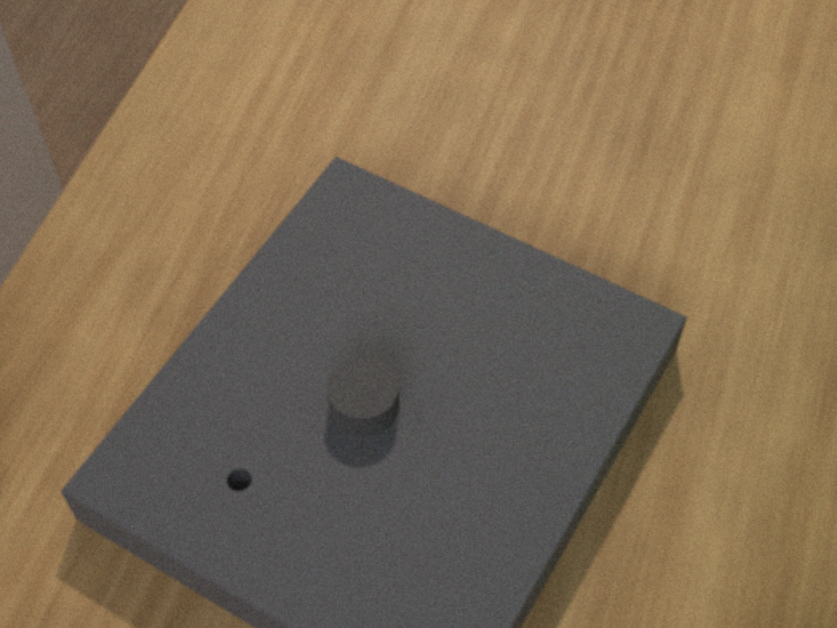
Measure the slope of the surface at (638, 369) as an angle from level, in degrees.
0
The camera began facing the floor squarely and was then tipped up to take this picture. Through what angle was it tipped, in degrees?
34
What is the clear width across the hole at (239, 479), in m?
0.008
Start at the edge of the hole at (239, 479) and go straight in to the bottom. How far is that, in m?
0.009
